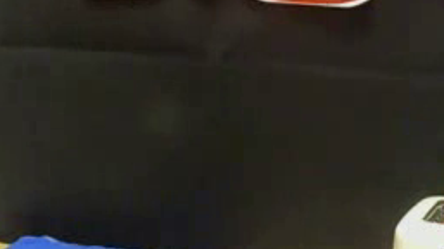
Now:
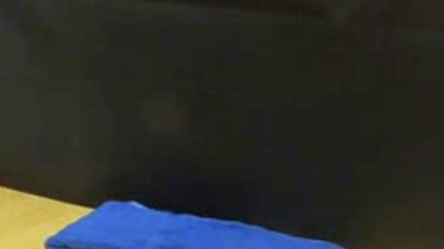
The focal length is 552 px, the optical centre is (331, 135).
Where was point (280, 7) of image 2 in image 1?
[162, 48]
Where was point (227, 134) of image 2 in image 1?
[121, 168]
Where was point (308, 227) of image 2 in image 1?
out of view
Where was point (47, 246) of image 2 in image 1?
out of view
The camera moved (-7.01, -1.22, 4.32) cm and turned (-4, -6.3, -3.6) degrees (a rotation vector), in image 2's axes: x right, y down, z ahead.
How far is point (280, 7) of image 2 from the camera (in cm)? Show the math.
Same point in image 1: (162, 48)
Lens distortion: too large to triangulate
Depth: about 60.3 cm
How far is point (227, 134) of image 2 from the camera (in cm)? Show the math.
Same point in image 1: (121, 168)
Lens distortion: too large to triangulate
Depth: about 65.3 cm
